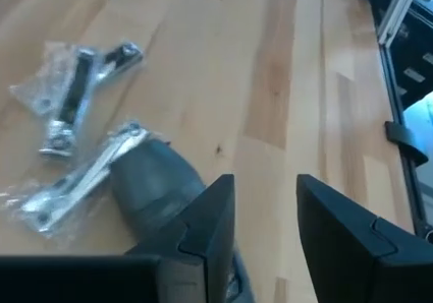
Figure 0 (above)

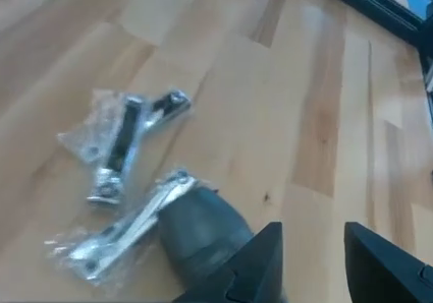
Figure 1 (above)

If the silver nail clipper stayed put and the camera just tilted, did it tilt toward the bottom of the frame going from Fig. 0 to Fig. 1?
No.

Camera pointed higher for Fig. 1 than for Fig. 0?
Yes.

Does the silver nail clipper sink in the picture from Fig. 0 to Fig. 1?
Yes.

